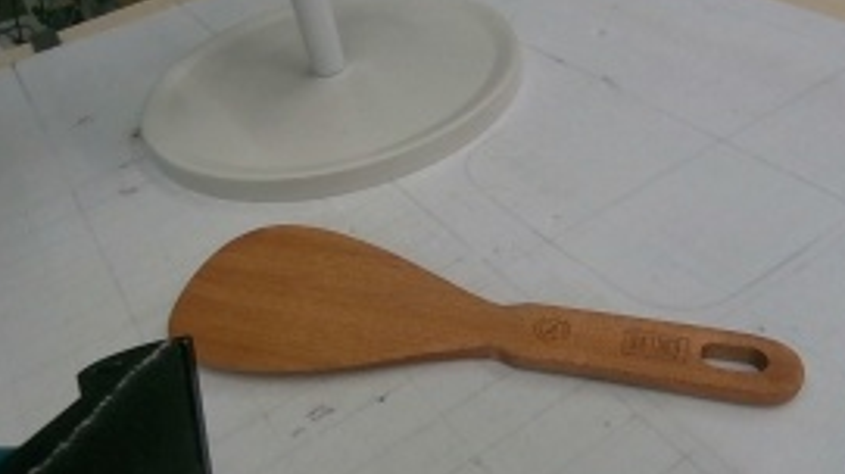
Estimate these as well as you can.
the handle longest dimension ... 9 centimetres
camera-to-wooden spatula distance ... 25 centimetres
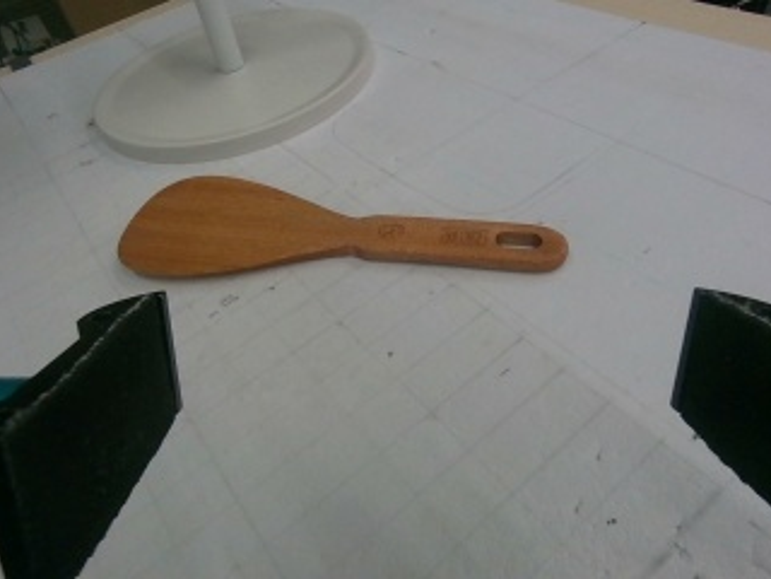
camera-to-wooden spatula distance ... 27 centimetres
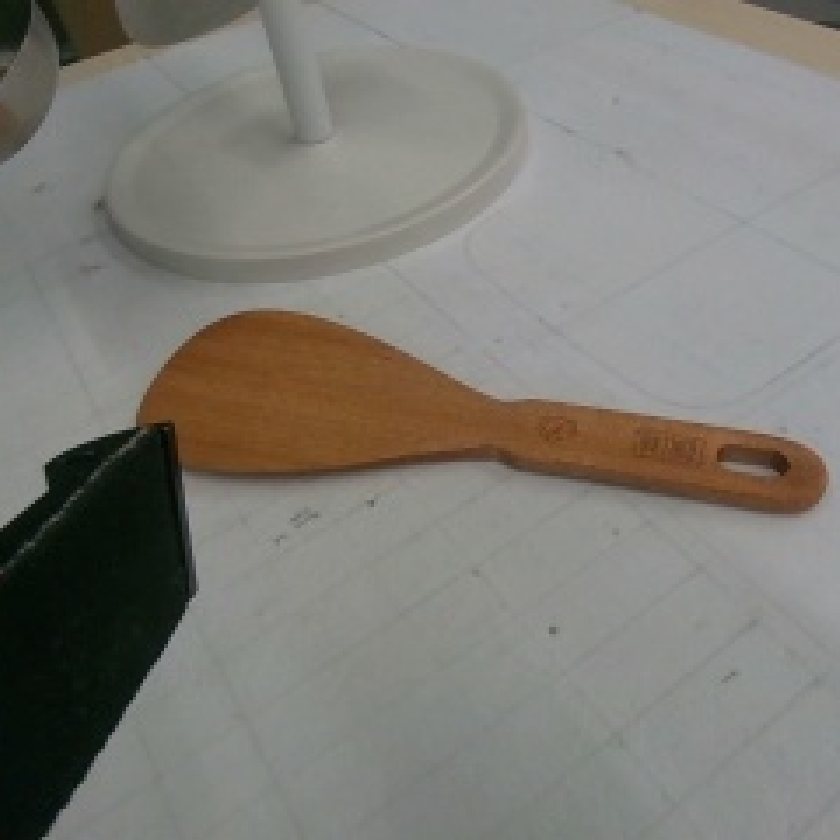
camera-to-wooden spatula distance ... 26 centimetres
